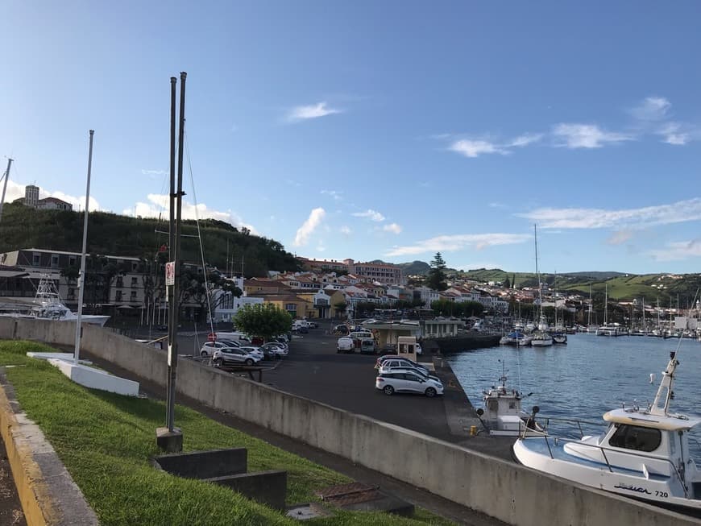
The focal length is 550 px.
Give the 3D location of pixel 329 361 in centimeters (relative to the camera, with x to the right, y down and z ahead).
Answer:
(-165, 791, 4419)

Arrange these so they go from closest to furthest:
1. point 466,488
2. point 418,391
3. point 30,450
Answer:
point 30,450 → point 466,488 → point 418,391

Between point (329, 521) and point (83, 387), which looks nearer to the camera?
point (329, 521)

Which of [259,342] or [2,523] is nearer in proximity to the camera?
[2,523]

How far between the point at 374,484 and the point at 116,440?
5.36 metres

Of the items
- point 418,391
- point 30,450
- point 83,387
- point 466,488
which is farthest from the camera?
point 418,391

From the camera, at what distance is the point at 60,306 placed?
49906 mm

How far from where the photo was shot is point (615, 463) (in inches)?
508

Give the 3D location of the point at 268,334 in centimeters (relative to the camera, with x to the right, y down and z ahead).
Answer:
(-745, 653, 4997)

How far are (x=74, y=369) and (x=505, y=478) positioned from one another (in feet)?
36.0

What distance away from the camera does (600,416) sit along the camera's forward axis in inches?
1375

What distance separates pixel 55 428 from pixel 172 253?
3308 mm

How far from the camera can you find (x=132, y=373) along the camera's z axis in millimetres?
22016

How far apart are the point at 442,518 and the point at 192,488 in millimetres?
5493

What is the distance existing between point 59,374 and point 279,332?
36.4 meters

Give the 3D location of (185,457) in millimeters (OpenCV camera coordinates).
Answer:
(-2230, 2629, 7430)

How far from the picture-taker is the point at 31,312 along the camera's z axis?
153ft

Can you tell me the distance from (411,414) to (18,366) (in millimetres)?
15170

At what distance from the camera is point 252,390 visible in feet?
52.8

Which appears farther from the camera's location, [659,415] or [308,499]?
[659,415]

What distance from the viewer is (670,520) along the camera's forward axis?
7617 millimetres

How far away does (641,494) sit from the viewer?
11.8 metres

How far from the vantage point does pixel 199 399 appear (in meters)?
18.3
